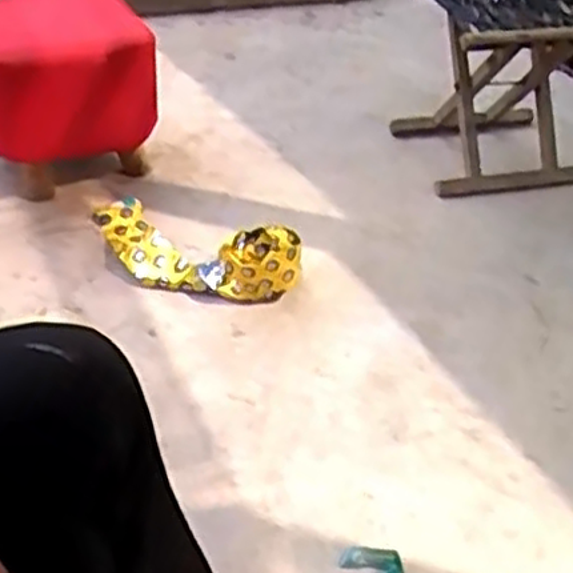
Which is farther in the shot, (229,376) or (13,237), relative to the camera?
(13,237)

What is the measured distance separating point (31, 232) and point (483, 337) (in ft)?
2.282

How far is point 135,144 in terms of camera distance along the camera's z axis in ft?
4.889

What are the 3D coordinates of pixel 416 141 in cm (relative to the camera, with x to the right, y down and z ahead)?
(25.0, -27.8, 163.9)

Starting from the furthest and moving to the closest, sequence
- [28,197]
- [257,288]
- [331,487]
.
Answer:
[28,197]
[257,288]
[331,487]

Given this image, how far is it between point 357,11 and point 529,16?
2.517 ft

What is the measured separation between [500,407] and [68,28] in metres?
0.862

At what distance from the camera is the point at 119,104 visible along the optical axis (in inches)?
54.07

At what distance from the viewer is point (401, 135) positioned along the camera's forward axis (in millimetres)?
1670

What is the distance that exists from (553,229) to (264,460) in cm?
68.9

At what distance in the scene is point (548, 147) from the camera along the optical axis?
1.698 m

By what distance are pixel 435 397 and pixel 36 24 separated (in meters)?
0.844

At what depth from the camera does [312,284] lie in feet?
4.237

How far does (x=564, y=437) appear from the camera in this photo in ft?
3.575

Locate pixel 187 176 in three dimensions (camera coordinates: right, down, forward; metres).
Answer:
(-0.176, -0.196, 1.549)

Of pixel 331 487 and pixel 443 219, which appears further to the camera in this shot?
pixel 443 219

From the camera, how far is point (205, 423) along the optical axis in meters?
1.059

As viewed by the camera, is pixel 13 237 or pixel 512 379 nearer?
pixel 512 379

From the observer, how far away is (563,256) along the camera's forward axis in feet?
4.515

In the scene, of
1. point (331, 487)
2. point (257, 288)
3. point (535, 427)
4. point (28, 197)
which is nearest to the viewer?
point (331, 487)

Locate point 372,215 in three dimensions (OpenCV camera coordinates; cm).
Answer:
(15.2, -12.6, 151.2)

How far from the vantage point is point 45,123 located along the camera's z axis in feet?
4.427

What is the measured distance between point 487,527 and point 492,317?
0.396 metres
